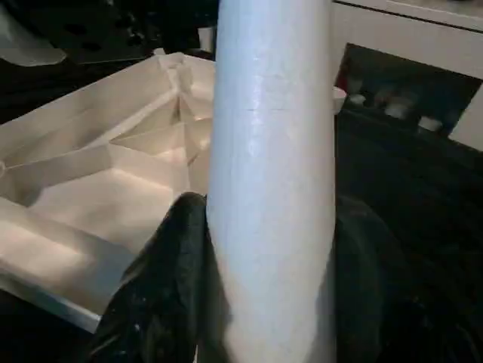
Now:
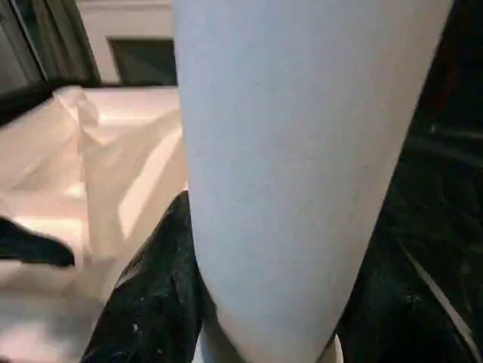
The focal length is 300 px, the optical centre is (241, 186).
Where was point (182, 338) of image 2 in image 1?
on the gripper
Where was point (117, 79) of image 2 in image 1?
[208, 46]
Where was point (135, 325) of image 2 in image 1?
on the gripper
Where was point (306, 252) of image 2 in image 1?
out of view
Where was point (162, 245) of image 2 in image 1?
on the gripper
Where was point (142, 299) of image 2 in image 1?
on the gripper
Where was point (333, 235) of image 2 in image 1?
out of view
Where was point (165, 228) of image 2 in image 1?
on the gripper
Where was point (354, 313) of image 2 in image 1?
on the gripper
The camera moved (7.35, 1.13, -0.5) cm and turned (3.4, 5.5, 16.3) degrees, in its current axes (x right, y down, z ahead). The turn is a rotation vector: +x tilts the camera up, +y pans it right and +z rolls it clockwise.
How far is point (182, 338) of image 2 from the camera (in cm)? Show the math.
Same point in image 1: it moves with the camera, so can't triangulate
Estimated depth ≈ 6.5 cm
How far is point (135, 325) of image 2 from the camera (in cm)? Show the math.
Same point in image 1: it moves with the camera, so can't triangulate
Estimated depth ≈ 5.1 cm
